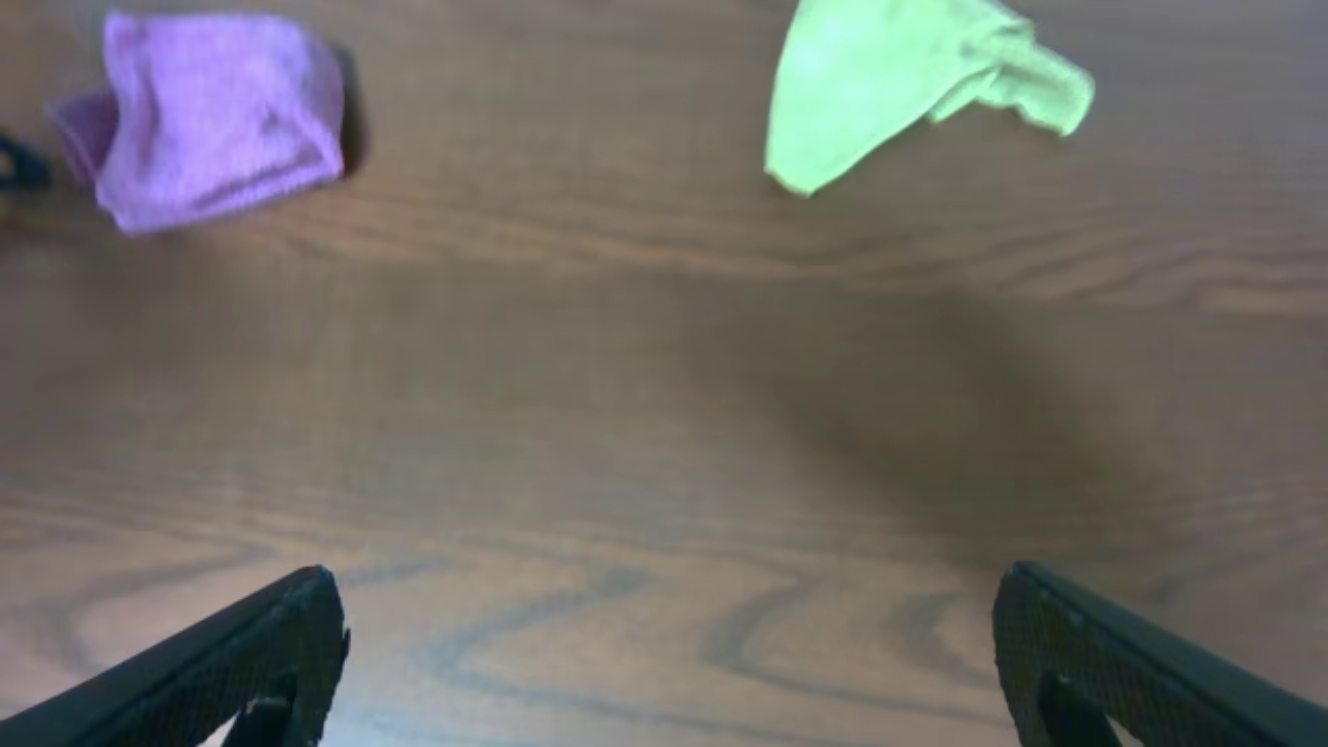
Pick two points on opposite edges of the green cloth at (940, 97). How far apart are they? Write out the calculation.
Actual size: about 21.3 cm
Edges: (775, 97), (1092, 97)
Size in pixels = 1092 - 775 = 317 px
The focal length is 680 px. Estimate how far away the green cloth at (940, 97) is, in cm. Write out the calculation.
Depth = focal length * actual size / size in pixels = 680 * 21.3 / 317 = 45.7 cm
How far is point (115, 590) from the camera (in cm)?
33.6
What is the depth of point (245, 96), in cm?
40.2
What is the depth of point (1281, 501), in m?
0.366
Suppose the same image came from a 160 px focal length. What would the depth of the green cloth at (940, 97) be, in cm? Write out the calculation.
Depth = focal length * actual size / size in pixels = 160 * 21.3 / 317 = 10.8 cm
